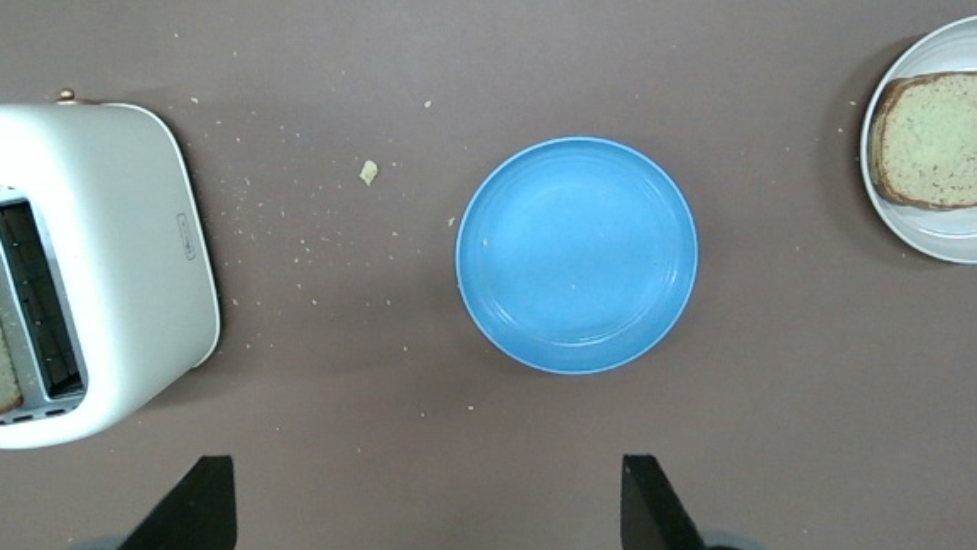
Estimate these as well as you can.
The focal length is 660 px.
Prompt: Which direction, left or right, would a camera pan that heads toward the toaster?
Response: Left

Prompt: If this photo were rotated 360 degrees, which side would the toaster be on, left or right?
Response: Left

